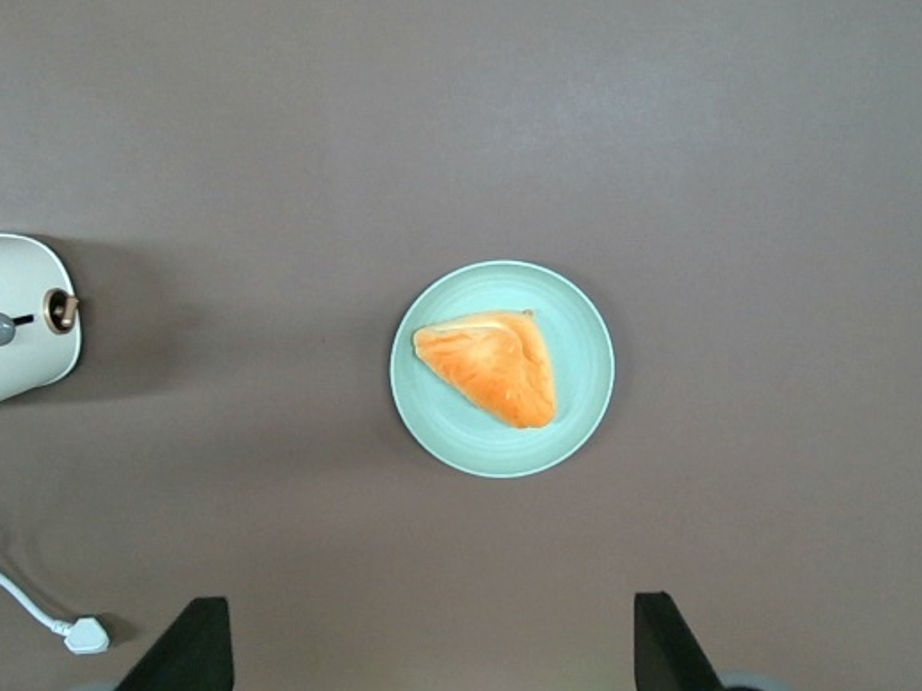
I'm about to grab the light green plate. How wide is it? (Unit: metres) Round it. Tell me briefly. That'd be about 0.20m.
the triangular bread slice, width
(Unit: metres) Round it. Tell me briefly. I'd say 0.10m.
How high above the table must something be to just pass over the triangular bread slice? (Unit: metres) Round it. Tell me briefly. It reaches 0.05m.
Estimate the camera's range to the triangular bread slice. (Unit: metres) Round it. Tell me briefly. It's 0.58m away.
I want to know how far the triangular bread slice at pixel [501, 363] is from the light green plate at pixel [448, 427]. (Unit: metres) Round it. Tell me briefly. Around 0.09m, point to point.
